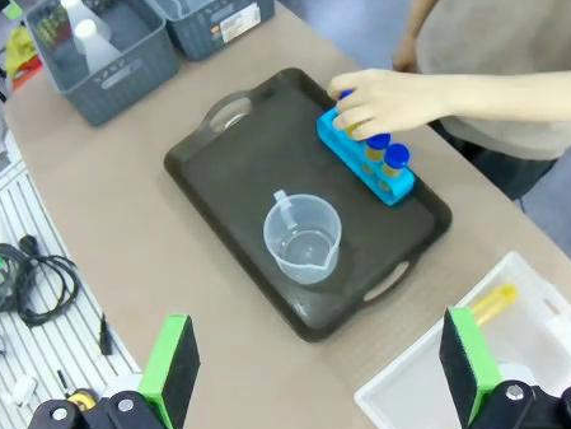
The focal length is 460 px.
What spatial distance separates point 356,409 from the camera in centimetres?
58.6

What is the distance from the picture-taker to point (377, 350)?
0.612m

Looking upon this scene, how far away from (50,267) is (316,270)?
590mm

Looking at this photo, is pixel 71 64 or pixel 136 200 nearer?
pixel 136 200

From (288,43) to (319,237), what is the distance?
1.280 ft

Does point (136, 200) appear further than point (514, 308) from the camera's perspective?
Yes

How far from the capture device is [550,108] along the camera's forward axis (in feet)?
1.618

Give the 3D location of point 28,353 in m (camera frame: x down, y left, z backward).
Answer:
(0.281, 0.516, -0.801)

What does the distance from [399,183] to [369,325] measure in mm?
203

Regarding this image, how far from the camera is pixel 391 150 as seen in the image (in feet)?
1.940

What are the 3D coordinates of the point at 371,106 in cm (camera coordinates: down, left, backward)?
(-12.6, -10.0, -52.2)

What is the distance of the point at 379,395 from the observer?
59.5 centimetres

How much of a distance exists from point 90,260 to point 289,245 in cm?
32.7

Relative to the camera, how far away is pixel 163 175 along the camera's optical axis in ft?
2.476

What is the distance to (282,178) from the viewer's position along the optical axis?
72.2cm

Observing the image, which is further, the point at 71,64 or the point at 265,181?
the point at 71,64

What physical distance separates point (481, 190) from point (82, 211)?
26.07 inches

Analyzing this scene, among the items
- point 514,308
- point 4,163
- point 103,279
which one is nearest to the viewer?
point 514,308

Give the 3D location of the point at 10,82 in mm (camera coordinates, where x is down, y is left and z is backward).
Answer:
(-623, 1353, -1919)

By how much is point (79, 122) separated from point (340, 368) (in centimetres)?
64.2

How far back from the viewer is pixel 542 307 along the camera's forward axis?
1.864 feet

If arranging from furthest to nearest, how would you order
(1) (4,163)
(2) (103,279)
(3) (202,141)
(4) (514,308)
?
(1) (4,163)
(3) (202,141)
(2) (103,279)
(4) (514,308)

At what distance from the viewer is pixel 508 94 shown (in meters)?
0.496
